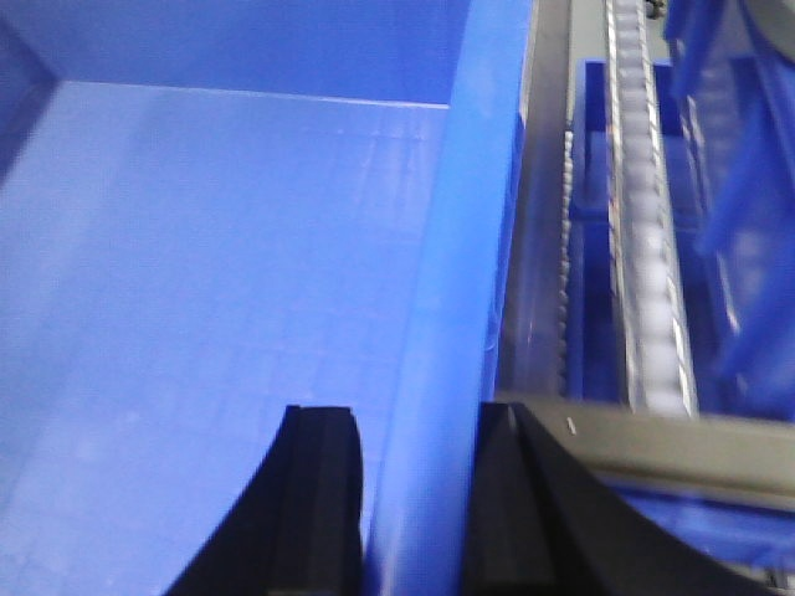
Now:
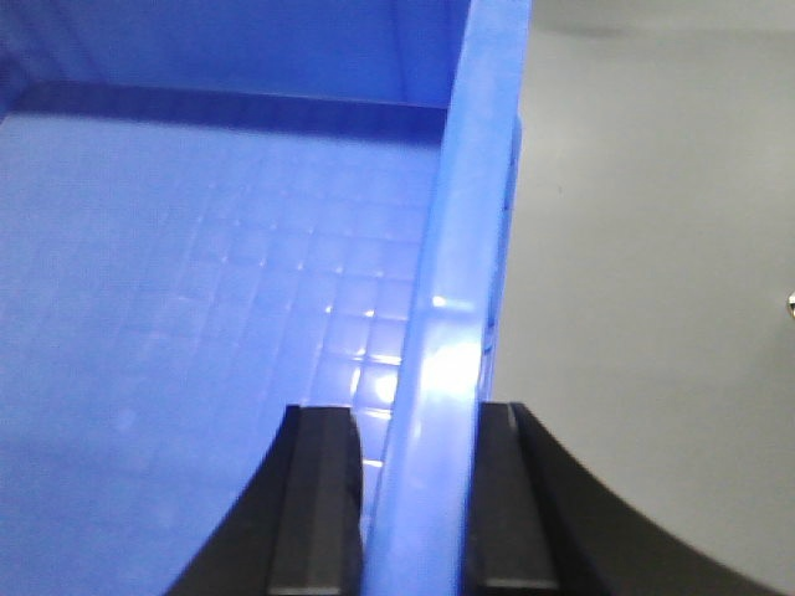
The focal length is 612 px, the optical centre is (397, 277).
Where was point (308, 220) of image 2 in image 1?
[308, 219]
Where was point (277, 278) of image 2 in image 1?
[277, 277]
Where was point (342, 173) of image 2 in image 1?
[342, 173]
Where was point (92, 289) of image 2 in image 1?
[93, 288]
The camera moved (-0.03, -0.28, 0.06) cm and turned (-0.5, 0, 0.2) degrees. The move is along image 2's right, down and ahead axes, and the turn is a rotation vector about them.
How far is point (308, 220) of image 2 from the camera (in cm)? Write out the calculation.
Match in image 1: (308, 219)
Lens distortion: small
Corrected for the turn = (308, 219) rotated by (0.5, 0, -0.2) degrees = (308, 214)
Shift in y = 214 - 220 = -6 px, too small to triangulate
Depth ~ 31.7 cm
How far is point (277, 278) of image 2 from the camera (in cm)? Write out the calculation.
Match in image 1: (277, 277)
Lens distortion: small
Corrected for the turn = (277, 277) rotated by (0.5, 0, -0.2) degrees = (277, 272)
Shift in y = 272 - 278 = -6 px, too small to triangulate
Depth ~ 30.3 cm
